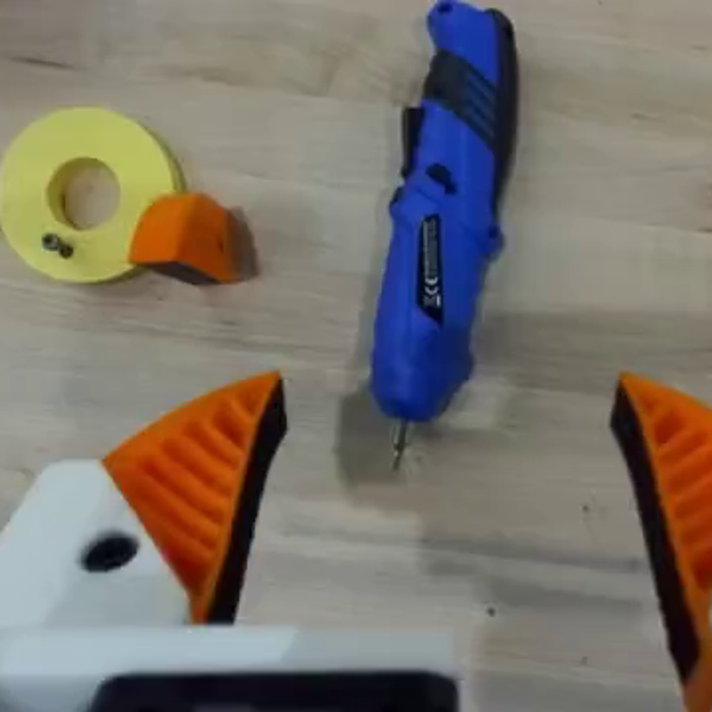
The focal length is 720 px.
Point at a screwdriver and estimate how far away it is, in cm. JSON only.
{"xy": [463, 119], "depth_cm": 34.2}
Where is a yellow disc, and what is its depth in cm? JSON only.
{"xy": [72, 137], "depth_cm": 36.2}
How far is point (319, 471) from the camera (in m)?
0.375
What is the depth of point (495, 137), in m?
0.346
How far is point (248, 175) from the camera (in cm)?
37.8
